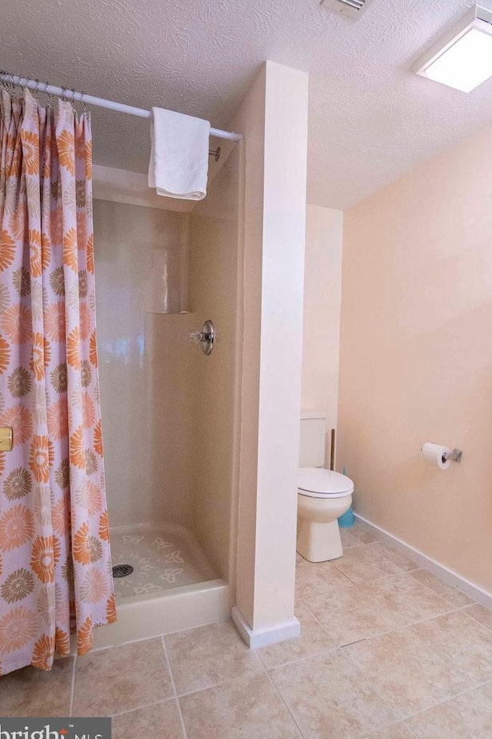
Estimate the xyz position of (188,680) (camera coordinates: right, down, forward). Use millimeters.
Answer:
(-210, 1131, 1405)

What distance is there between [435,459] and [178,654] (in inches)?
60.2

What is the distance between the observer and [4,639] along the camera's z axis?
132 centimetres

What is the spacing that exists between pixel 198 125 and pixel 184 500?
2.14m

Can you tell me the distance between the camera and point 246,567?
164 cm

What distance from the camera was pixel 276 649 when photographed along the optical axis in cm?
156

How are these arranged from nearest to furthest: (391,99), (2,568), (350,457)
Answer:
(2,568), (391,99), (350,457)

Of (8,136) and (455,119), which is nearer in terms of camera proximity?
(8,136)

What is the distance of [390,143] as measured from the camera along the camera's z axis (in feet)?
6.85

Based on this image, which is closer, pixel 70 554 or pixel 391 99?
pixel 70 554

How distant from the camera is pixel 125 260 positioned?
2505 millimetres

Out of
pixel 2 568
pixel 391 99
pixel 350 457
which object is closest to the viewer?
pixel 2 568

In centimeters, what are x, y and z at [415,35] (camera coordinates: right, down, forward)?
(60, -119, 141)

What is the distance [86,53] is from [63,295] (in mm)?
950

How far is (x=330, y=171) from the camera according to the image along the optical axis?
2.37 metres

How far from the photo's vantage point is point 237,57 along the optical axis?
151 centimetres

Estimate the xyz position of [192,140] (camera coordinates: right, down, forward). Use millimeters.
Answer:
(-218, -927, 1590)

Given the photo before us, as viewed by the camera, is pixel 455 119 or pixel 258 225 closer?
pixel 258 225

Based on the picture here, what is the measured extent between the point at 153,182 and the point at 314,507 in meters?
1.80

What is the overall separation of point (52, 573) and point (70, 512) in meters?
0.20

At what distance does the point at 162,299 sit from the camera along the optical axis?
2608 millimetres

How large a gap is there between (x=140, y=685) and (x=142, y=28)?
7.63 feet

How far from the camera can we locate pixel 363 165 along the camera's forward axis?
231 cm
